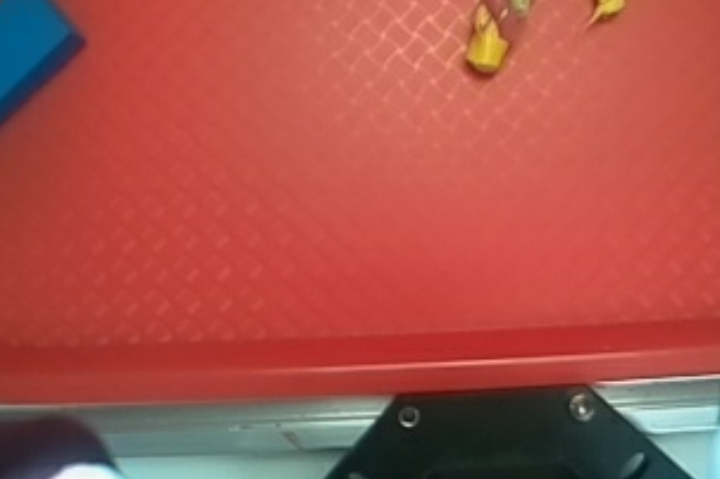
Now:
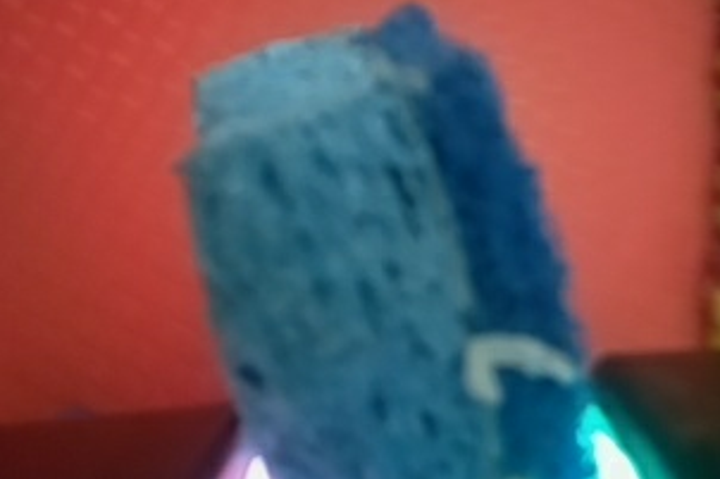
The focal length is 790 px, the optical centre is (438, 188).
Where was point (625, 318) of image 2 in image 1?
[415, 18]
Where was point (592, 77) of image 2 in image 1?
out of view
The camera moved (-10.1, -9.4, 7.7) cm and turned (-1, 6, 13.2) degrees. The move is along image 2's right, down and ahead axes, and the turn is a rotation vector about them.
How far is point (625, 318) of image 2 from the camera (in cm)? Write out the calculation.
Match in image 1: (415, 18)
Lens distortion: small
With the camera's turn undone = (415, 18) rotated by (1, -6, -13.2) degrees = (292, 21)
Shift in x = 292 − 625 = -333 px
Pixels from centre = 292 − 438 = -146 px
Depth = (focal length × move right − pixels from centre × move ahead) ÷ shift = (790 × (-10.1) − (-146) × 7.7) ÷ (-333) = (-7979 − (-1124.2)) ÷ (-333) = -6854.8 ÷ (-333) = 20.6 cm
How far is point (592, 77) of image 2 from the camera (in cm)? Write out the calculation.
Match in image 1: out of view, so can't triangulate
Depth by eye ≈ 20.9 cm
